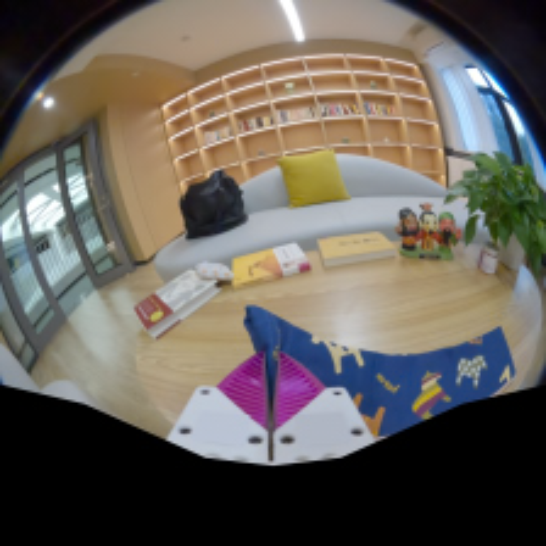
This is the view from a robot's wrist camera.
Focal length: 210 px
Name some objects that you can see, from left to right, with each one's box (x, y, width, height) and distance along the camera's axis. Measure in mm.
white and red book: [134, 271, 85, 68], 487 mm
light gray sofa: [154, 154, 314, 126], 1298 mm
black bag: [180, 171, 69, 68], 1074 mm
yellow book: [232, 244, 78, 44], 573 mm
yellow pillow: [278, 151, 73, 56], 1275 mm
yellow book: [317, 232, 80, 36], 542 mm
colorful figurine: [395, 207, 24, 44], 462 mm
colorful figurine: [417, 202, 22, 49], 450 mm
colorful figurine: [439, 212, 22, 37], 412 mm

